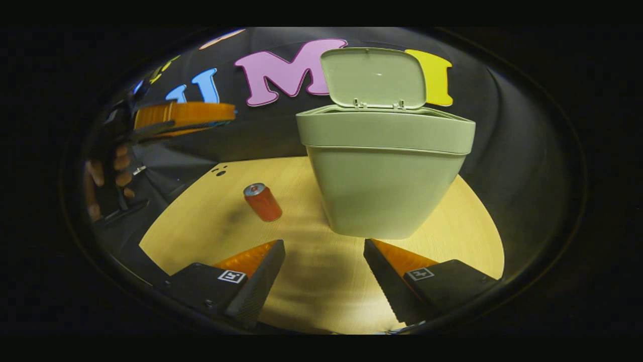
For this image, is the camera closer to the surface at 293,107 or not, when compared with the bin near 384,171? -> Nope
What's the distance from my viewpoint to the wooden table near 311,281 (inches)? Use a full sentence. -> The wooden table near 311,281 has a depth from the camera of 9 inches.
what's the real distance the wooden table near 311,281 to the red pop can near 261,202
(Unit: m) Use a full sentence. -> A string stretched from the wooden table near 311,281 to the red pop can near 261,202 would measure 0.22 metres.
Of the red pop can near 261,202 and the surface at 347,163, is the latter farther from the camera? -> Nope
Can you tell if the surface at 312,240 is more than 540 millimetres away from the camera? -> Nope
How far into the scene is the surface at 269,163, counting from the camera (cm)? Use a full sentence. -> In camera coordinates, the surface at 269,163 has a depth of 64 centimetres.
